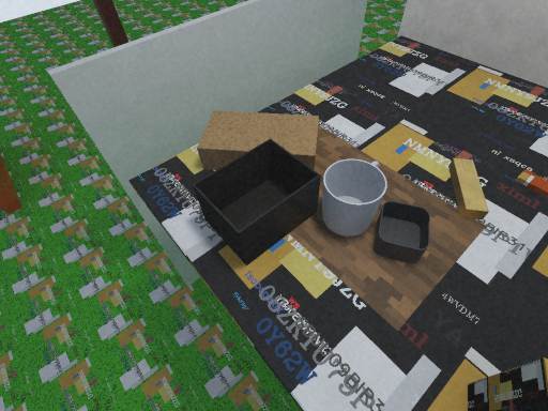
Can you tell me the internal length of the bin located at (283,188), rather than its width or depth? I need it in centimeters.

15.2

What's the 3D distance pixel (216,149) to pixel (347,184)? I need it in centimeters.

24.9

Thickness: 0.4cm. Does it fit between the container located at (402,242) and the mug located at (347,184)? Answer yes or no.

yes

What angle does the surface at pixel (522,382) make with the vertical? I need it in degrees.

0

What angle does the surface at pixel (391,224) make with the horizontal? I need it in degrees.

1

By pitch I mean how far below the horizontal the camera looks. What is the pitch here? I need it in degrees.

52

